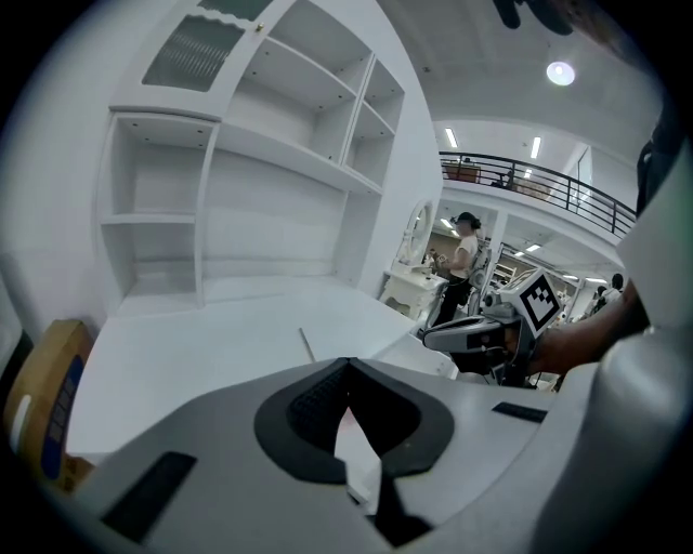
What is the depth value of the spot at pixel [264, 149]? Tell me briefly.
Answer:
Close to 0.433 metres.
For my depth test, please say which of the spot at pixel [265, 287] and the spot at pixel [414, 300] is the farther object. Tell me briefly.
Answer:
The spot at pixel [414, 300] is further.
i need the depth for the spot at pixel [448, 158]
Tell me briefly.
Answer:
3.366 metres from the camera.
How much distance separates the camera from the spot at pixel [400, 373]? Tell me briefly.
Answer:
I'd estimate 0.077 metres.
